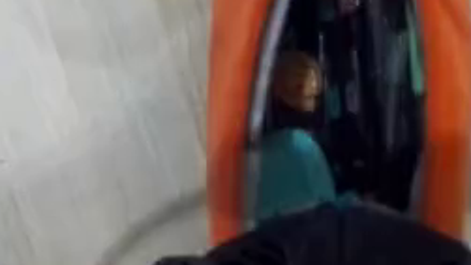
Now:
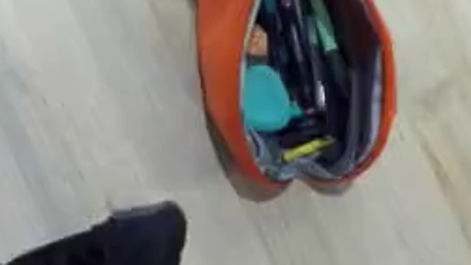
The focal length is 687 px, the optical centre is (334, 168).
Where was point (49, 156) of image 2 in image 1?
out of view
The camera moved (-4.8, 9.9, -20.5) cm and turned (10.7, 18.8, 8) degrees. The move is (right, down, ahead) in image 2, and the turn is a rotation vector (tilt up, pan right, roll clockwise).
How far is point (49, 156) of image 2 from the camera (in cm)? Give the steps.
Same point in image 1: out of view, so can't triangulate
Estimated depth ≈ 42.4 cm
